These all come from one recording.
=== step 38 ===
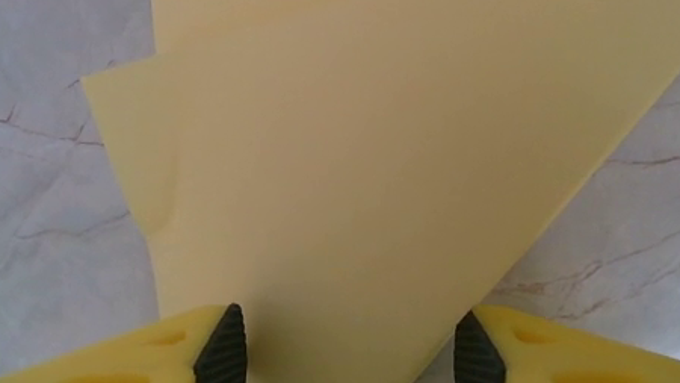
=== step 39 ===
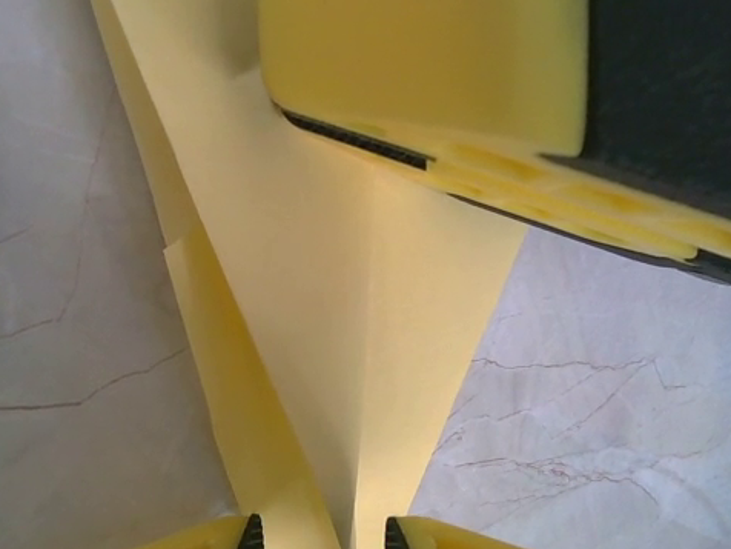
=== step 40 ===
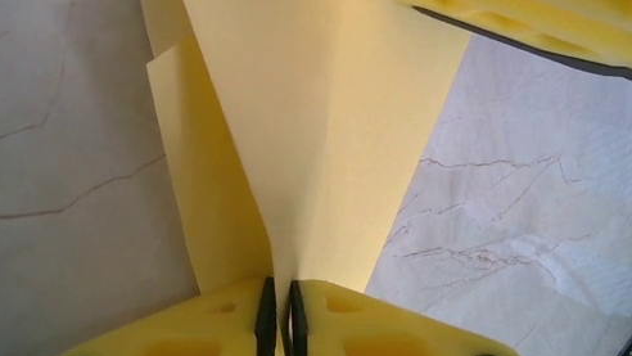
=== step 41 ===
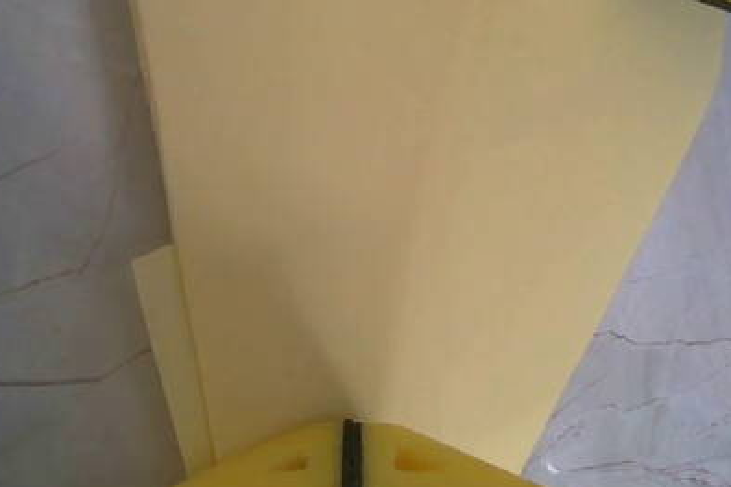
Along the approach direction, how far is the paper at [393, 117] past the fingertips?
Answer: 16mm
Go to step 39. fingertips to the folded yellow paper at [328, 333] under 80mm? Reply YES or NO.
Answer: YES
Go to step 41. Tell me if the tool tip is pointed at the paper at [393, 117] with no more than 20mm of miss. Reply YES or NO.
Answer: NO
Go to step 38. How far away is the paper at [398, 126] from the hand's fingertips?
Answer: 35mm
